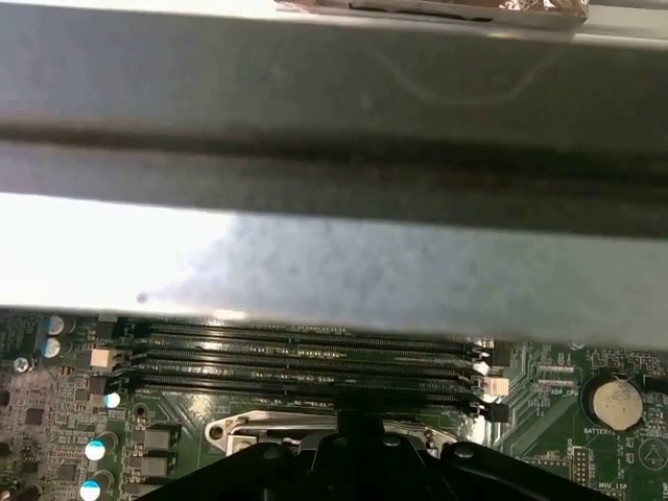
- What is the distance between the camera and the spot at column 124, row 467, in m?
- roughly 0.166 m
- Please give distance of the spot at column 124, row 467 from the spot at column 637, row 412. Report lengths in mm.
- roughly 210 mm
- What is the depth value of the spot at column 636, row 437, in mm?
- roughly 170 mm
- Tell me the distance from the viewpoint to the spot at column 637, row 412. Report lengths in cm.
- roughly 16.6 cm
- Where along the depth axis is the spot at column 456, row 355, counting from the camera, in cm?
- roughly 16.6 cm
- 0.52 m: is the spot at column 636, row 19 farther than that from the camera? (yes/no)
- no
